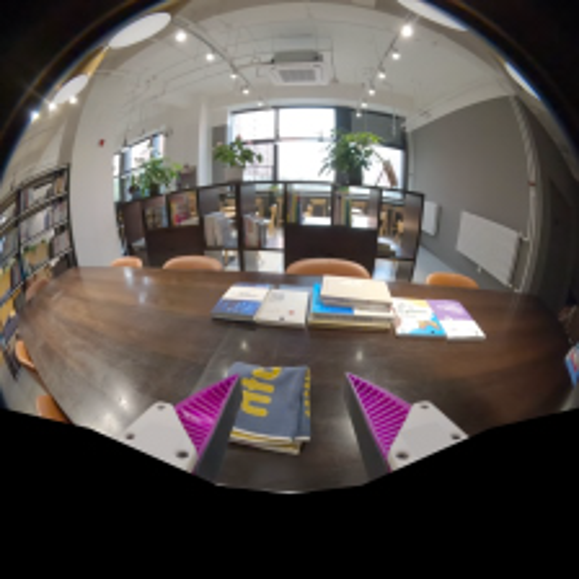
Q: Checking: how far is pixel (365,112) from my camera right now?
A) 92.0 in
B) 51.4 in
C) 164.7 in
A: C
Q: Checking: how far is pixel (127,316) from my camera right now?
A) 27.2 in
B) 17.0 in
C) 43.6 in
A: A
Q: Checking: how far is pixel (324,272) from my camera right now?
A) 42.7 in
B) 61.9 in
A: A
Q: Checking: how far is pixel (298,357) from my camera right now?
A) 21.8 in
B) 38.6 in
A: A
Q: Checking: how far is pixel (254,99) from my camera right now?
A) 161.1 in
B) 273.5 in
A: A
